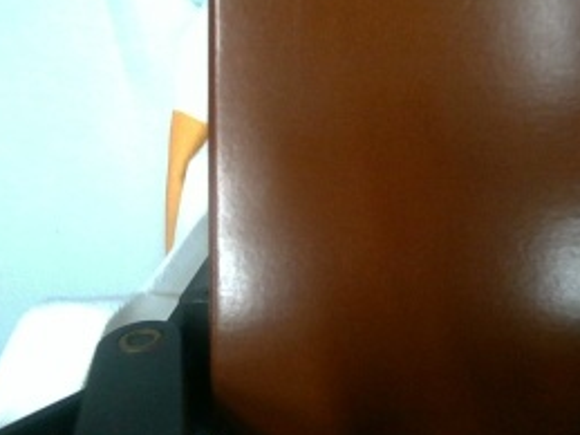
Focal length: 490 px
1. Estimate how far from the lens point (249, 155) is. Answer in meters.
0.069 m or so.
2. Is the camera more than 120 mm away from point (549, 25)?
no
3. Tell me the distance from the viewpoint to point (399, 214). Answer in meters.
It's roughly 0.067 m from the lens.
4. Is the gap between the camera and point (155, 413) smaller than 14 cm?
yes
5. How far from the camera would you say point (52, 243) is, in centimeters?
Its depth is about 25.0 cm.
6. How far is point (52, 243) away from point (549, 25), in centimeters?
It comes to 24.4 cm.
